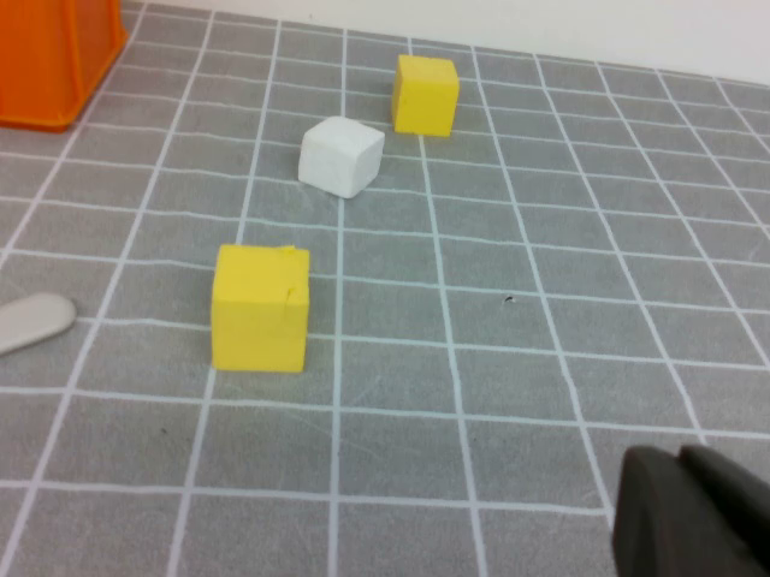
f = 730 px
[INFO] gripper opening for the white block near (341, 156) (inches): 2
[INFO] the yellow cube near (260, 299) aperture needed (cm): 3
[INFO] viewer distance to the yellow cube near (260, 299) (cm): 26
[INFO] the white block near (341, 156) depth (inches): 14
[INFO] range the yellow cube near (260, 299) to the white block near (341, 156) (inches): 5
